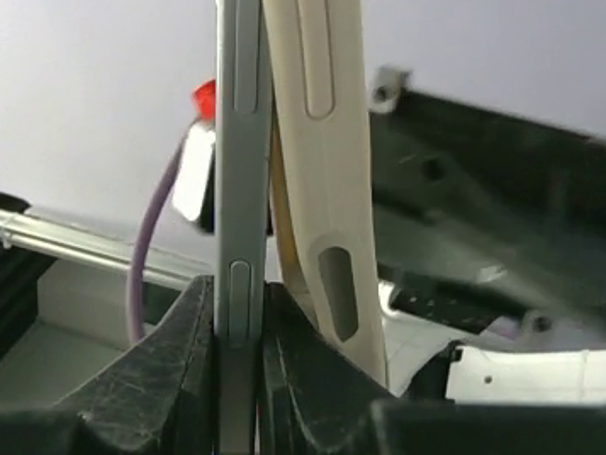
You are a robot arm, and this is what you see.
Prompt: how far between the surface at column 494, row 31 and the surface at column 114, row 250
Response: Taking depth into account, the surface at column 494, row 31 and the surface at column 114, row 250 are 528 millimetres apart.

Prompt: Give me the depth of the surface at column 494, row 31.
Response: The estimated depth of the surface at column 494, row 31 from the camera is 650 millimetres.

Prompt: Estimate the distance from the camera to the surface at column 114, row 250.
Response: The estimated depth of the surface at column 114, row 250 from the camera is 862 millimetres.

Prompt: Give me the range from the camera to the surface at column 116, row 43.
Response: In this image, the depth of the surface at column 116, row 43 is roughly 729 millimetres.

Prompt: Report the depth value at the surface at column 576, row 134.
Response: The surface at column 576, row 134 appears at a camera distance of 236 millimetres.

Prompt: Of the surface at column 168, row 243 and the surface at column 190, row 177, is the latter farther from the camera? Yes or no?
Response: no

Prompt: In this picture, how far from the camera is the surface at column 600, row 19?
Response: The surface at column 600, row 19 sits 628 millimetres from the camera.

